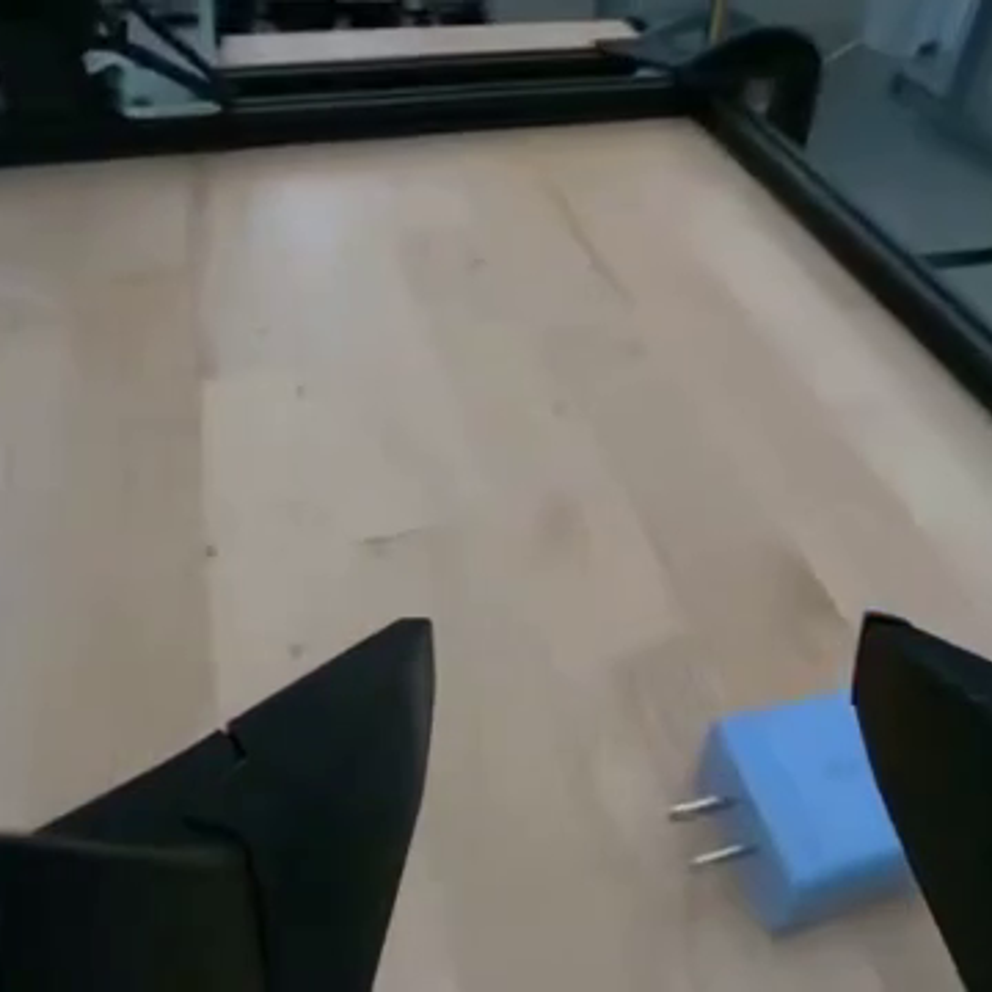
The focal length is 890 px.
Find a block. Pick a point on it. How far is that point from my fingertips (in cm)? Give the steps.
Where the fingertips would meet: at (643, 654), depth ~ 10.9 cm
Block: at (806, 808), depth ~ 20.5 cm
Forward = object depth - fingertip depth = 20.5 - 10.9 = 9.6 cm
Right of the fingertips ~ 4.7 cm
Down from the fingertips ~ 5.2 cm
Straight-line distance = sqrt(forward**2 + right**2 + down**2) = sqrt(9.6**2 + 4.7**2 + 5.2**2) = 11.9 cm
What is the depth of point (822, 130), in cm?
259.0
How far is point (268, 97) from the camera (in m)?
0.493
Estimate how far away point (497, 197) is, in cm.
46.2
